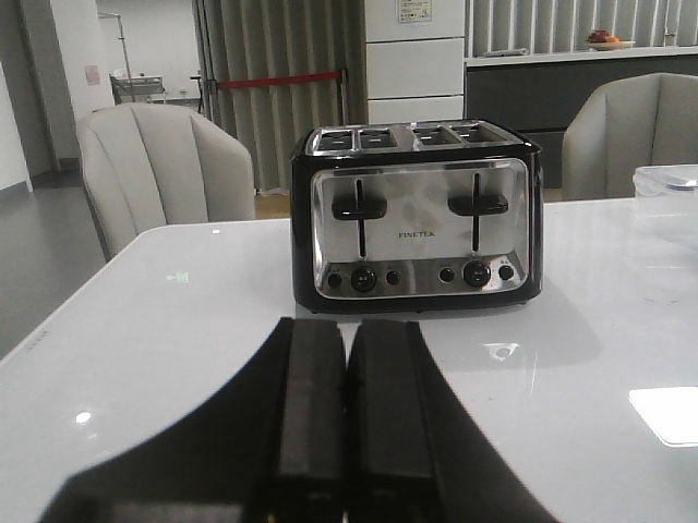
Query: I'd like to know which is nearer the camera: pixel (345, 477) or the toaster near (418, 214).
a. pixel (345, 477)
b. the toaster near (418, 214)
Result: a
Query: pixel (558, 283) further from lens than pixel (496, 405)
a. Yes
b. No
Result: a
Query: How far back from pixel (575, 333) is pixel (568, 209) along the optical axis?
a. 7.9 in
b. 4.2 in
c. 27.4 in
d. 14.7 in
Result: d
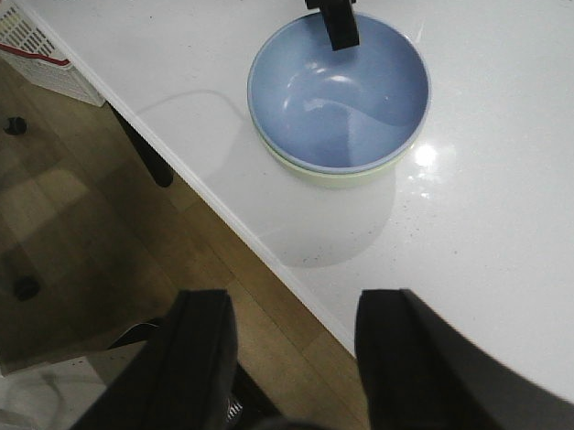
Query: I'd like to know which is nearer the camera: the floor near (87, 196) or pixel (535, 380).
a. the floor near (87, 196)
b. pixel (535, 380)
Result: b
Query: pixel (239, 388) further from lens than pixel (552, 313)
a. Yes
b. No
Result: a
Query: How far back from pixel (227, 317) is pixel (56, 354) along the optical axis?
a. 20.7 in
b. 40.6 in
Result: b
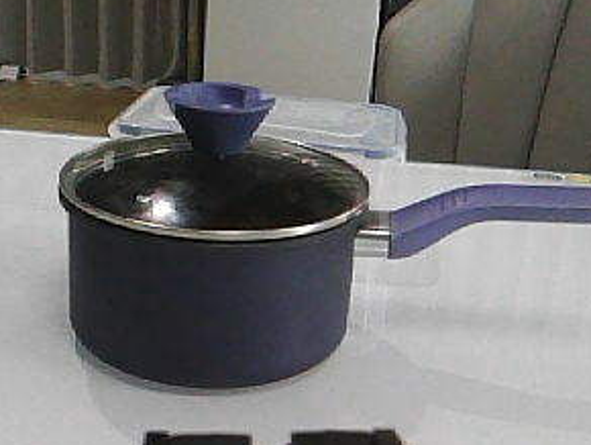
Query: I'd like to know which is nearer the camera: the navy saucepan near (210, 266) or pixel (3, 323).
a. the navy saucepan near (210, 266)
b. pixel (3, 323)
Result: a
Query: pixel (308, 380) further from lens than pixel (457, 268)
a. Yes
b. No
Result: b
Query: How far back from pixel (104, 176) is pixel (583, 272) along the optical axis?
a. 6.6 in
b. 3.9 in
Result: a
